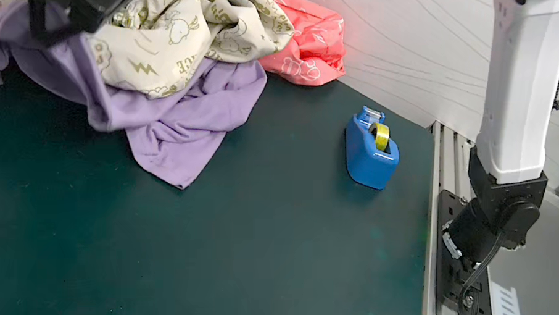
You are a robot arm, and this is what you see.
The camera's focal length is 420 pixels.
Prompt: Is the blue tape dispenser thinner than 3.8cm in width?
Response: no

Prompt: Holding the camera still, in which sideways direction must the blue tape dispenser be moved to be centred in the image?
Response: left

